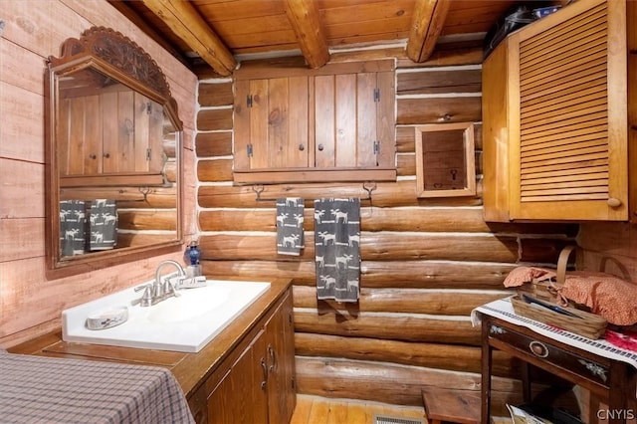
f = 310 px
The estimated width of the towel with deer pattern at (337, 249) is 0.27 m.
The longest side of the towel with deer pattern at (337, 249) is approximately 0.62 m.
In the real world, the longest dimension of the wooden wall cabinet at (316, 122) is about 1.00 m.
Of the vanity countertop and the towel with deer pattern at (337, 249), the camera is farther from the towel with deer pattern.
